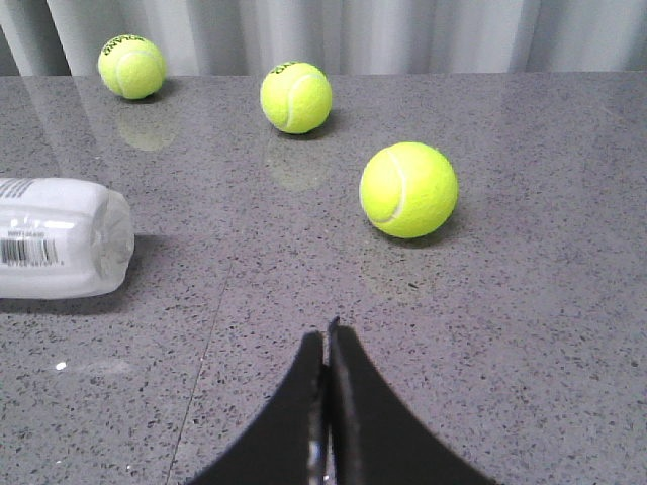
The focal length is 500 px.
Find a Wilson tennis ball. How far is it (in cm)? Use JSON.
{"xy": [131, 66], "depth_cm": 51.9}
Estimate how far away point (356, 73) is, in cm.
62.6
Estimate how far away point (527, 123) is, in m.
0.50
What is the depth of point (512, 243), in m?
0.35
